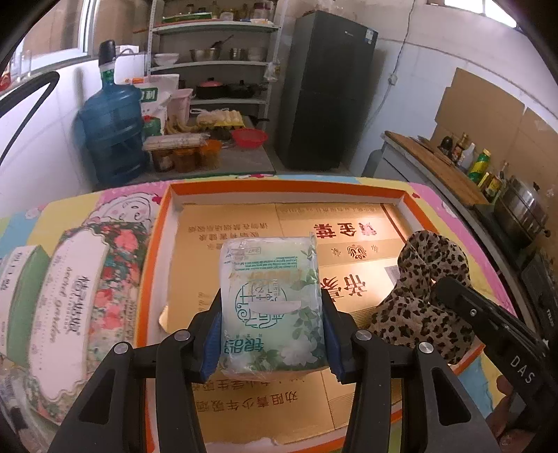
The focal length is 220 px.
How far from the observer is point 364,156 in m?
1.830

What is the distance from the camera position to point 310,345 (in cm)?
8.7

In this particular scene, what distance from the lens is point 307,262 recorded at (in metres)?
0.103

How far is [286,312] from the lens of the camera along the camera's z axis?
0.300 feet

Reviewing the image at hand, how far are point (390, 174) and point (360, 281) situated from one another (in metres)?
1.001

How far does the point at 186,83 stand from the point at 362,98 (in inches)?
61.03

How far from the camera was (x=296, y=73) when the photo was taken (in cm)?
135.1

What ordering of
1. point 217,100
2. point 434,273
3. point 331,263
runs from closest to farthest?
1. point 434,273
2. point 331,263
3. point 217,100

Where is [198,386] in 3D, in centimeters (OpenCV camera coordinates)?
(-4.9, 9.4, 10.7)

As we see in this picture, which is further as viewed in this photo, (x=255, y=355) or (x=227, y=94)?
(x=227, y=94)

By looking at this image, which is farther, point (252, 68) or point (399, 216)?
point (252, 68)

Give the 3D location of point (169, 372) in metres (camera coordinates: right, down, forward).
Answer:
(-0.034, 0.043, 0.053)

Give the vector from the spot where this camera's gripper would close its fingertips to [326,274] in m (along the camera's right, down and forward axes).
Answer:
(0.045, -0.004, 0.052)

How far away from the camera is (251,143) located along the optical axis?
3.166 ft

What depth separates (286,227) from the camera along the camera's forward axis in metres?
0.214

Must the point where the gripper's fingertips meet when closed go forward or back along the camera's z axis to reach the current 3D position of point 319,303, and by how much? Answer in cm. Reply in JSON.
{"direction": "back", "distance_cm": 3.6}

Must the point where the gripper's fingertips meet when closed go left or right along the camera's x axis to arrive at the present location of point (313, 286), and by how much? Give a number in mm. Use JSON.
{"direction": "right", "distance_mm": 18}

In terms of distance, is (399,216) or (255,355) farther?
(399,216)

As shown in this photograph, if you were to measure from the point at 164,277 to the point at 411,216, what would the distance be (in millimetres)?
295

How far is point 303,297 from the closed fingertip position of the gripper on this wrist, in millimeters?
39

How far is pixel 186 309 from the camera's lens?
144mm

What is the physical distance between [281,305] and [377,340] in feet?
0.144

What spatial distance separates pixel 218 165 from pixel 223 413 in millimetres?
850

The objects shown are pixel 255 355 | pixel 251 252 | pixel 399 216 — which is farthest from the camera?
pixel 399 216

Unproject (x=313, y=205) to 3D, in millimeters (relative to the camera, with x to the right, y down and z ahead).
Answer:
(43, -38, 243)

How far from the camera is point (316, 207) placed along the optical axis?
24.1 cm

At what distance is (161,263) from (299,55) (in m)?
1.860
